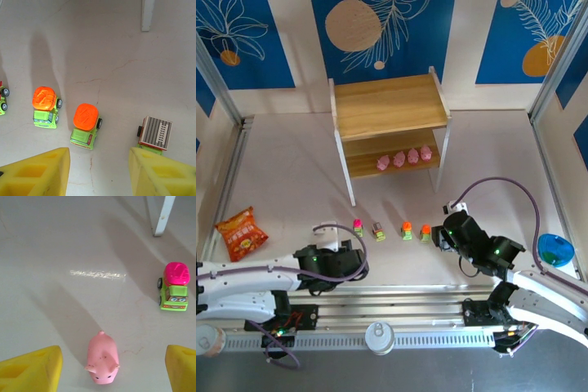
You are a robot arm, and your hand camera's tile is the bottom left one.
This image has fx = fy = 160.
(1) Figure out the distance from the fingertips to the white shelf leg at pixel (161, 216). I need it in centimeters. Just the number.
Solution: 17.8
